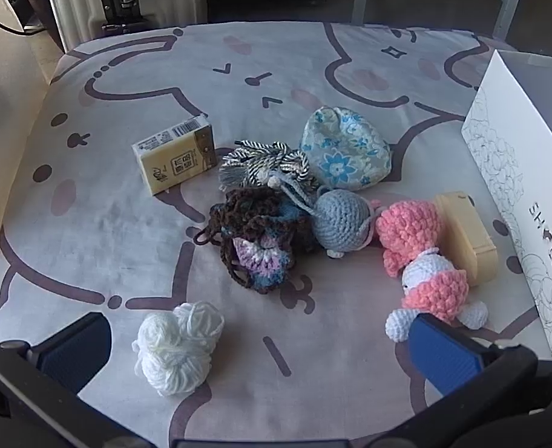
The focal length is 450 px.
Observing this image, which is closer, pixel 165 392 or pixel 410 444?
pixel 410 444

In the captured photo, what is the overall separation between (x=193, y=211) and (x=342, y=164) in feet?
0.486

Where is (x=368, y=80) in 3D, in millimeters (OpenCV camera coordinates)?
(119, -182, 547)

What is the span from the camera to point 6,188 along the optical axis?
17.73 inches

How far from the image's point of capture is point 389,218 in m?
0.357

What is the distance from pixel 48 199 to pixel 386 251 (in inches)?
13.29

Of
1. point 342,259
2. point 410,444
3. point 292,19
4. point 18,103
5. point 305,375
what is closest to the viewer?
point 410,444

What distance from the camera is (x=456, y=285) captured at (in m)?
0.324

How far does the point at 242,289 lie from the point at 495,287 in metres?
0.230

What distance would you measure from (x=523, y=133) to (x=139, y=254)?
0.369m

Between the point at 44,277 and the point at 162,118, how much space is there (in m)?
0.227

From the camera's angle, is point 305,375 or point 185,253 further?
point 185,253

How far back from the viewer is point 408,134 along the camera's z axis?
19.30 inches

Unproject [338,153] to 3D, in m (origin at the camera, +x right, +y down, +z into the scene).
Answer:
(0.060, -0.068, 0.428)

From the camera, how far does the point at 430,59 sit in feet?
1.938

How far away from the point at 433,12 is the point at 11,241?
3.533ft

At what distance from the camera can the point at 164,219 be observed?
1.340 feet

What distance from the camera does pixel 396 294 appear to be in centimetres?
37.2

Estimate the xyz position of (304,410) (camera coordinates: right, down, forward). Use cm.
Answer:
(2.2, 13.8, 31.4)

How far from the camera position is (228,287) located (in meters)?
0.372

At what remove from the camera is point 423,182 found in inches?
17.67

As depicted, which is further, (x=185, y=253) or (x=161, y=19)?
(x=161, y=19)

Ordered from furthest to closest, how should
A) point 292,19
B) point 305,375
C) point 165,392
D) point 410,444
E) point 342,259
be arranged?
point 292,19 > point 342,259 > point 305,375 > point 165,392 > point 410,444
